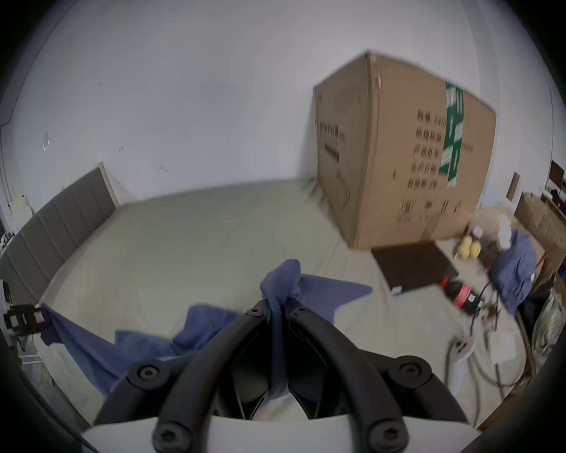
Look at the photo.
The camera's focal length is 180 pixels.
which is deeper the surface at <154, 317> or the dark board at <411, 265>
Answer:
The dark board at <411, 265>
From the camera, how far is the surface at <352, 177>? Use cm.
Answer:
44.5 centimeters
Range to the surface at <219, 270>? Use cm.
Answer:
46.3 centimeters
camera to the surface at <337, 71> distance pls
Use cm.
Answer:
37.8 centimeters
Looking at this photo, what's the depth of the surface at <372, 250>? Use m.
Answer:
0.487 meters
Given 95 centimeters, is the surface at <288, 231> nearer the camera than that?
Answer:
Yes
